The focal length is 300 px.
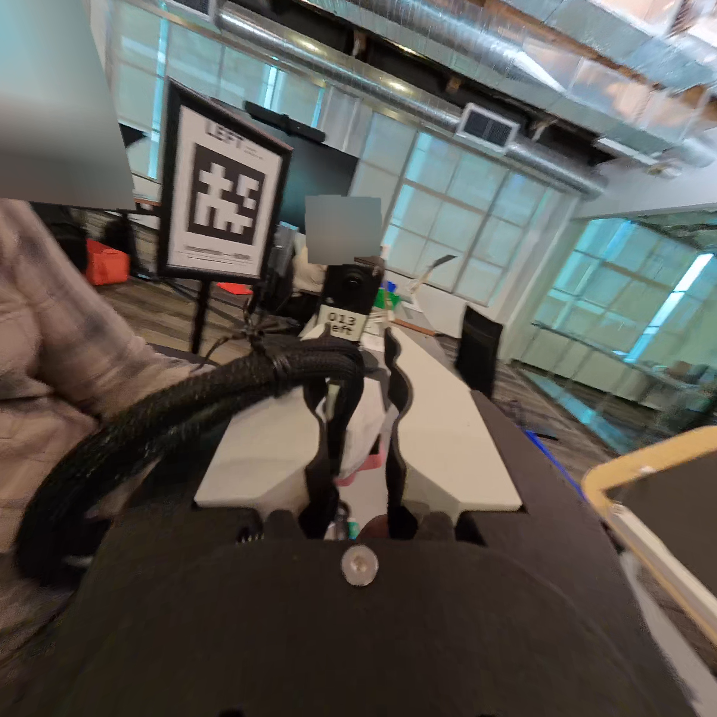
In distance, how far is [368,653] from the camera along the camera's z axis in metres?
0.04

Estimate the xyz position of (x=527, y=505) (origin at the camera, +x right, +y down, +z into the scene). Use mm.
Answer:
(35, 31, 63)

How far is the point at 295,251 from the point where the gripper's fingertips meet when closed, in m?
2.36

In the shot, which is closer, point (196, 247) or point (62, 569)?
point (62, 569)

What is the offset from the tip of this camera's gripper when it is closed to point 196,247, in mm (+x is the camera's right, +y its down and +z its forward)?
(-328, -210, 457)

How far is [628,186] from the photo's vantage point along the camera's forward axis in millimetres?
3691

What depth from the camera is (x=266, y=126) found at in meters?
3.30

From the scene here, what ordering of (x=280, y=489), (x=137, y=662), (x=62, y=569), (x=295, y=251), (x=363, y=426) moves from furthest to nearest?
1. (x=295, y=251)
2. (x=363, y=426)
3. (x=62, y=569)
4. (x=280, y=489)
5. (x=137, y=662)

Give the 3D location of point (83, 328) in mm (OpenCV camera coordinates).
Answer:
(-288, -32, 316)

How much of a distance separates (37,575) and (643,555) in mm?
504

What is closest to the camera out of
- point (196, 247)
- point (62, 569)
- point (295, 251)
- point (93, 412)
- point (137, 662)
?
point (137, 662)

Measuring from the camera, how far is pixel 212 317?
109.93 inches

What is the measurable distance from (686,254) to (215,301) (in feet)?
23.23

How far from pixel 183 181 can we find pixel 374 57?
4.86 metres

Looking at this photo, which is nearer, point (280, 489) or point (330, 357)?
point (280, 489)

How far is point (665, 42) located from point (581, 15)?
1.816 ft

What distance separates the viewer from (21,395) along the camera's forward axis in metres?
0.27

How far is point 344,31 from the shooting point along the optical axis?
3.67 metres

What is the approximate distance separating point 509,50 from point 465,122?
1.35 meters

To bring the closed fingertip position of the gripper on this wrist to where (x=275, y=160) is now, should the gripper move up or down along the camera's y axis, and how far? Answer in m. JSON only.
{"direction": "up", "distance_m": 0.408}

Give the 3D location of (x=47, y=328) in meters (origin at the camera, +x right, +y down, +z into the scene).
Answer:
(-0.296, -0.029, 0.286)

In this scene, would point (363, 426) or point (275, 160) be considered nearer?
point (363, 426)

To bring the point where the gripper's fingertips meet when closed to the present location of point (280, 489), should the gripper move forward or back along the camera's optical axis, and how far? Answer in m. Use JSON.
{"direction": "back", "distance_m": 0.087}

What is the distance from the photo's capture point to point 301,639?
4.2cm

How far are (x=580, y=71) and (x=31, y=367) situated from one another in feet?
12.88

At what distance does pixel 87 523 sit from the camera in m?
0.09

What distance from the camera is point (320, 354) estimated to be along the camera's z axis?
0.10 metres
